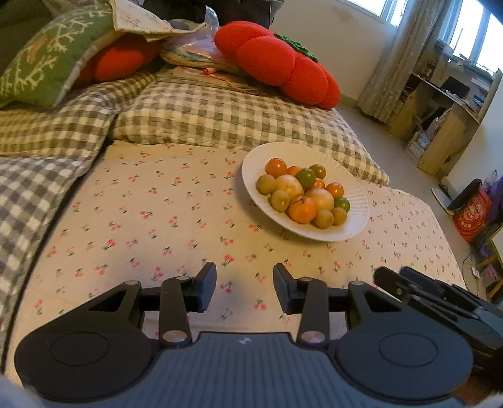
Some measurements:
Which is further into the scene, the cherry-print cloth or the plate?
the plate

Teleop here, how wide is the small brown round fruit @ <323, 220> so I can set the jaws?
approximately 27 millimetres

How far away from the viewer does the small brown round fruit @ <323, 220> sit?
approximately 301 millimetres

